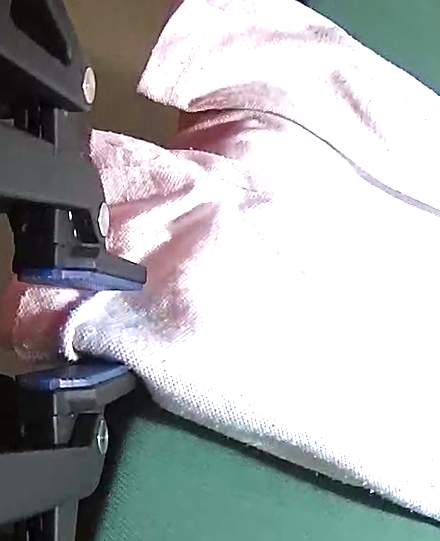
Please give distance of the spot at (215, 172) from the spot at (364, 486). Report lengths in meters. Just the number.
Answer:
0.120
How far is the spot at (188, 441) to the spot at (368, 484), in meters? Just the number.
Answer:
0.059
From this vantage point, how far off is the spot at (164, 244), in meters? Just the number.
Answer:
0.188
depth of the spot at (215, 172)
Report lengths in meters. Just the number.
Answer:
0.219
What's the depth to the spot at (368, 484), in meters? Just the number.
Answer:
0.181
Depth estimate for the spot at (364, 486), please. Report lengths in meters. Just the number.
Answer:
0.183
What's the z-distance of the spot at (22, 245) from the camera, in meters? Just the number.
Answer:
0.094
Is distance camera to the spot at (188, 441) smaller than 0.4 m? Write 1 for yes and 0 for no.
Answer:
1
